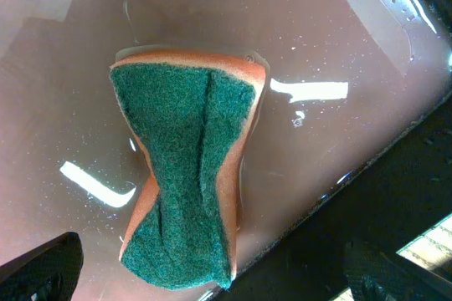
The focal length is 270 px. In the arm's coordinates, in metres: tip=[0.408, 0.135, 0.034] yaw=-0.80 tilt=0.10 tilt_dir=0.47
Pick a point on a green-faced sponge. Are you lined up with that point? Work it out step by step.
Green-faced sponge: pixel (184, 168)
Going straight down, the gripper lands at: (211, 227)
Offset right in the image ~ -0.010 m
Offset up in the image ~ 0.025 m
Image right, in the arm's axes = (cos(yaw), sin(yaw)) = (cos(-0.80), sin(-0.80)) = (0.697, -0.717)
Image up, in the arm's axes = (-sin(yaw), cos(yaw)) = (0.717, 0.697)
Move = offset right * image right + offset up * image up = -0.010 * (0.697, -0.717) + 0.025 * (0.717, 0.697) = (0.011, 0.025) m
New position = tip + move = (0.408, 0.135) + (0.011, 0.025) = (0.419, 0.160) m
Length of the move = sqrt(0.011**2 + 0.025**2) = 0.027 m
Lined up (within 0.02 m)? 0.027 >= 0.02, so no
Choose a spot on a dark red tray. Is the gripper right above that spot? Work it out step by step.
Dark red tray: pixel (30, 125)
Going straight down, the gripper lands at: (211, 227)
Offset right in the image ~ -0.077 m
Offset up in the image ~ 0.034 m
Image right, in the arm's axes = (cos(yaw), sin(yaw)) = (cos(-0.80), sin(-0.80)) = (0.697, -0.717)
Image up, in the arm's axes = (-sin(yaw), cos(yaw)) = (0.717, 0.697)
Move = offset right * image right + offset up * image up = -0.077 * (0.697, -0.717) + 0.034 * (0.717, 0.697) = (-0.029, 0.079) m
New position = tip + move = (0.408, 0.135) + (-0.029, 0.079) = (0.379, 0.214) m
Length of the move = sqrt((-0.029)**2 + 0.079**2) = 0.084 m
Lined up (within 0.02 m)? 0.084 >= 0.02, so no
